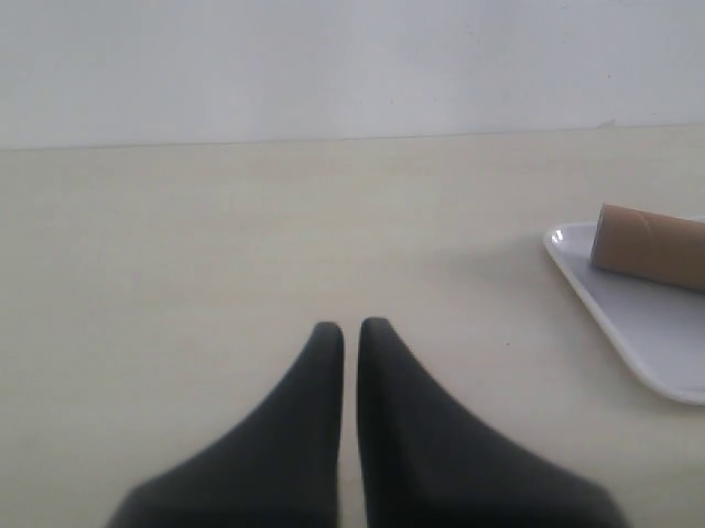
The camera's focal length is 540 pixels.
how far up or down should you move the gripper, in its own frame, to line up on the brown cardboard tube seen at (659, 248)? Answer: down 2.9 in
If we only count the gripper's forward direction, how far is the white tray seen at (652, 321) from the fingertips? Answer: 9.4 in
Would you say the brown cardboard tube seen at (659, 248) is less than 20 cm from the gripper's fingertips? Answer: no
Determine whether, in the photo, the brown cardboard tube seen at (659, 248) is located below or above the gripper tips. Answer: above
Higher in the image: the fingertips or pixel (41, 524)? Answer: the fingertips
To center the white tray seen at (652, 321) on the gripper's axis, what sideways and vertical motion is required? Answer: right 8.3 in, down 4.6 in
